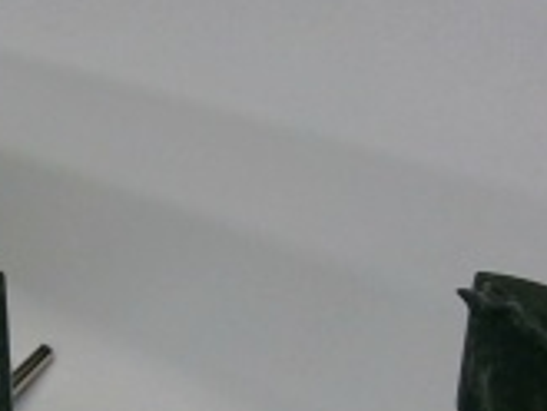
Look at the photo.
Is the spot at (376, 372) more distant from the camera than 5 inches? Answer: yes
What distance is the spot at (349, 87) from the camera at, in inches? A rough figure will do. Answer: approximately 14 inches
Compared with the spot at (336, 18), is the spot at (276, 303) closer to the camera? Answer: yes
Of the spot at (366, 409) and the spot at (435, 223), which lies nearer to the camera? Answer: the spot at (366, 409)
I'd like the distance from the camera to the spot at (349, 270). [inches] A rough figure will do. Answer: approximately 10 inches
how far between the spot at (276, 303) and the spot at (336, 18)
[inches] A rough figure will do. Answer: approximately 8 inches
